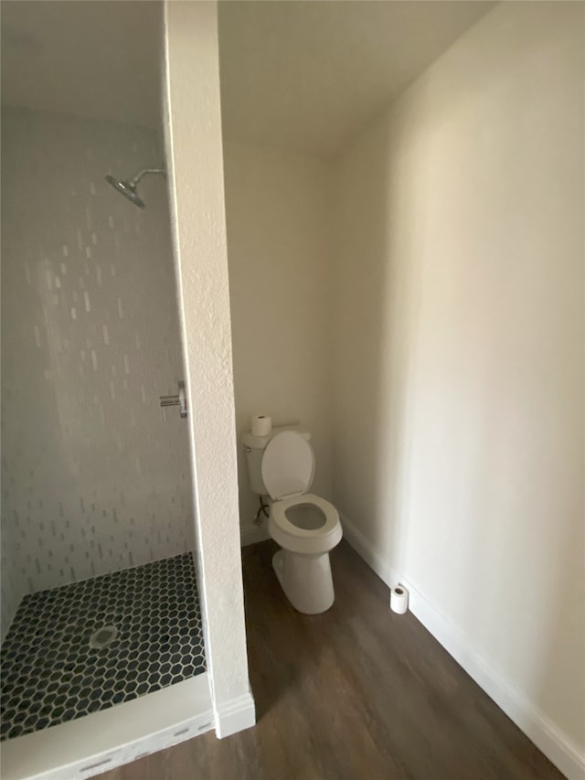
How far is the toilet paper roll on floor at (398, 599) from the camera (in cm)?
179.7
